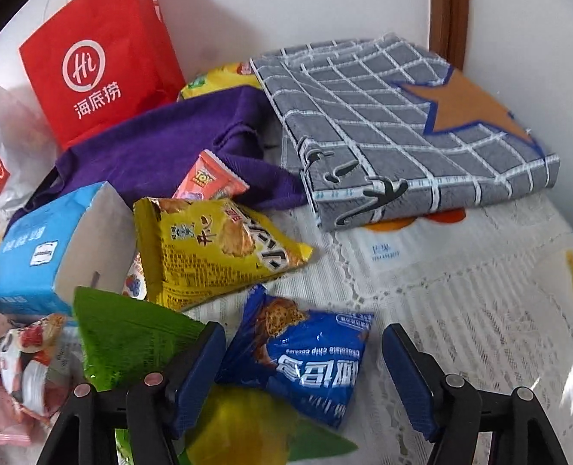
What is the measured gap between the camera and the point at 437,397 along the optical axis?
2.12 inches

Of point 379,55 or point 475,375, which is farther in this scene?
point 379,55

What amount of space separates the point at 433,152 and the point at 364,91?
0.134 m

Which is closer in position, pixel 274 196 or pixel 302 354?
pixel 302 354

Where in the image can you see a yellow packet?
[211,249]

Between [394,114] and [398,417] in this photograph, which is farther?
[394,114]

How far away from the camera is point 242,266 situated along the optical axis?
0.124 metres

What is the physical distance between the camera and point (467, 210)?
15.6 cm

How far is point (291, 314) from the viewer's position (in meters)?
0.118

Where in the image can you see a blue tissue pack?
[44,249]

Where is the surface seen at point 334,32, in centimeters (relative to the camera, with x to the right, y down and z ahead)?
(7.4, -35.0, 35.7)

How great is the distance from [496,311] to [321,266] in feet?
0.343

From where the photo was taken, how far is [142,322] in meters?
0.087

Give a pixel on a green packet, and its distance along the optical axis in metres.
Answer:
[126, 335], 0.079 metres

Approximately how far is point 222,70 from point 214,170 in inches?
11.24

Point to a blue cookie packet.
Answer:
(310, 360)

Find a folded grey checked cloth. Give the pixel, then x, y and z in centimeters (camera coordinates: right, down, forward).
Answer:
[405, 137], at (9.1, -7.6, 18.3)

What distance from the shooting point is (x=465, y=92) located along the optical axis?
0.733 feet

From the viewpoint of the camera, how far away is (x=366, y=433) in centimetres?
8.2

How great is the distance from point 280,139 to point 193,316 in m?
0.186

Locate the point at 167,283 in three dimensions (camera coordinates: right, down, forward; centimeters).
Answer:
(-5.9, 2.4, 11.9)

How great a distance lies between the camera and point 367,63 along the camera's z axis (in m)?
0.295
